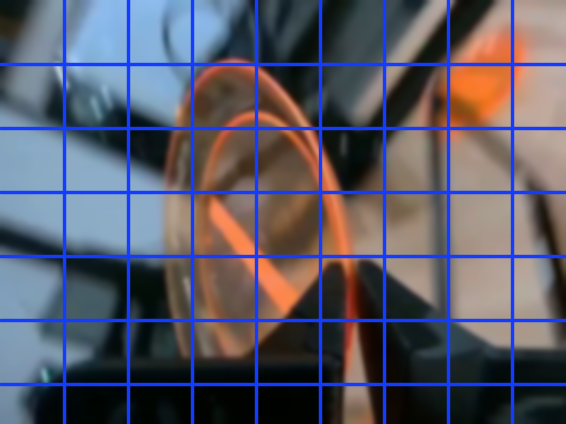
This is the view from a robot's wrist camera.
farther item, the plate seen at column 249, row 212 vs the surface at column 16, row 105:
surface at column 16, row 105
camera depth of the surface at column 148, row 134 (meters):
3.15
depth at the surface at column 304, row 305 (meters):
0.08
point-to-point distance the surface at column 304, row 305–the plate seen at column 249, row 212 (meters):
0.10
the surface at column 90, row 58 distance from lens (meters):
2.73
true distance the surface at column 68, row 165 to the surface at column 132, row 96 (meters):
0.71
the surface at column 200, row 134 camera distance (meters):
0.18
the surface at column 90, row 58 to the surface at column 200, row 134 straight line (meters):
3.03
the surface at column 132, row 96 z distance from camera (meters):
2.90
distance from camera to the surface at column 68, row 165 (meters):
2.97
